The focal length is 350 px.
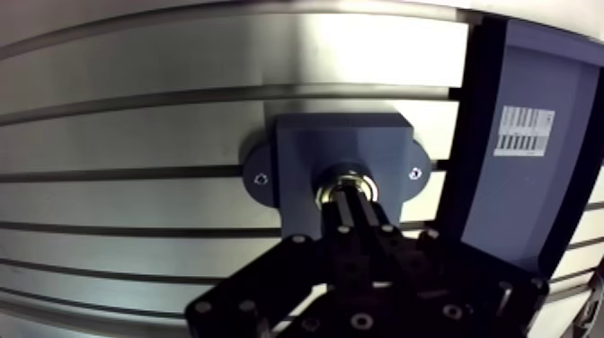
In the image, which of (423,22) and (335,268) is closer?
(335,268)

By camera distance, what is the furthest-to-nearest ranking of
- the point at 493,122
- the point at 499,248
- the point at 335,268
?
the point at 499,248 → the point at 493,122 → the point at 335,268

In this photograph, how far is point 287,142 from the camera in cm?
18.1

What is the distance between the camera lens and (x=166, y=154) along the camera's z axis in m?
0.210

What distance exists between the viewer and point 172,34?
17.5cm

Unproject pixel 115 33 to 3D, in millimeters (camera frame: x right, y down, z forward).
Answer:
(-102, -81, 172)

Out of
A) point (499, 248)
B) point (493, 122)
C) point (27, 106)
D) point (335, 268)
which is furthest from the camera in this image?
point (499, 248)

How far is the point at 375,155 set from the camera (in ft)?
0.608

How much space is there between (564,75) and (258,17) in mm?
208

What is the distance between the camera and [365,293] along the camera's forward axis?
0.094 meters

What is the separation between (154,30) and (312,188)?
128 millimetres

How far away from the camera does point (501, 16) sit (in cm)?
16.9

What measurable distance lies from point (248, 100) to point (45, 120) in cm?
14.7

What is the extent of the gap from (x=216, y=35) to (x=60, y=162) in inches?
5.79

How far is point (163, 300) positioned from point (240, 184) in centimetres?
14.4

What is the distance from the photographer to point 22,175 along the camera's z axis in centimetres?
22.1

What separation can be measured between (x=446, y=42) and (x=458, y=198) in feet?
0.333

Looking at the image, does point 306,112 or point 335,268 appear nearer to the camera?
point 335,268

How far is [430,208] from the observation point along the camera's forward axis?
0.760 ft

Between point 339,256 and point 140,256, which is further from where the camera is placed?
point 140,256

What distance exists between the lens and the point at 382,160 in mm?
187

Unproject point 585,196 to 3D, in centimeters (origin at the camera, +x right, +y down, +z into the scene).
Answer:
(23.8, 1.9, 20.0)

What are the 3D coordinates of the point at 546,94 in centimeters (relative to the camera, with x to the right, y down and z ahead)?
(17.6, -5.3, 18.4)
